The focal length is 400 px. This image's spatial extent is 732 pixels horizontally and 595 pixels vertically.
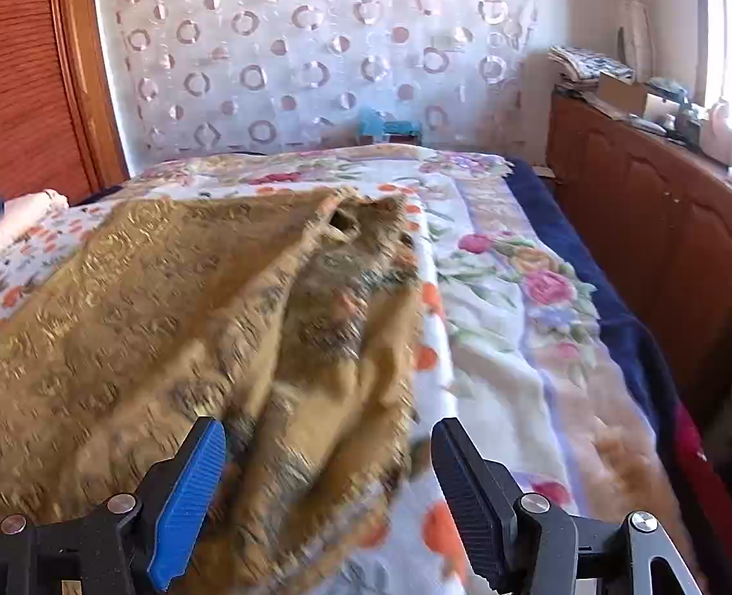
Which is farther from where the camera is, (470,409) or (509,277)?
(509,277)

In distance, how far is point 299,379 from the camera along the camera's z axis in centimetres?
20.7

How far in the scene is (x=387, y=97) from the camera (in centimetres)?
189.1

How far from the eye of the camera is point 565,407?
519mm

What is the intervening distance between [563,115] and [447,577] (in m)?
2.12

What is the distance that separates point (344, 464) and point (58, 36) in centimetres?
152.6

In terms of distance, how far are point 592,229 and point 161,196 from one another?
168.0 centimetres

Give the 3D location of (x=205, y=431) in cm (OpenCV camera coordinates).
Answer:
(-4.4, 3.7, 10.0)

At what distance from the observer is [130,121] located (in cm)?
189.3

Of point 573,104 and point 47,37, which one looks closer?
point 47,37

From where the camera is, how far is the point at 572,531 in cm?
6.1

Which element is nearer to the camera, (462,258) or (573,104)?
(462,258)

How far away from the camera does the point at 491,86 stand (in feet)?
5.88

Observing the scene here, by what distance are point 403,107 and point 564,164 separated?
0.87 meters

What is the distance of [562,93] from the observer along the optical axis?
1712 millimetres

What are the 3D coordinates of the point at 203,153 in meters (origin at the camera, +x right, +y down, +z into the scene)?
(-0.902, -0.833, 2.041)

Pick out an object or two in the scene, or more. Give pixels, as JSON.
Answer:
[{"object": "golden-brown patterned garment", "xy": [174, 335]}]

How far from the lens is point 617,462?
1.427ft
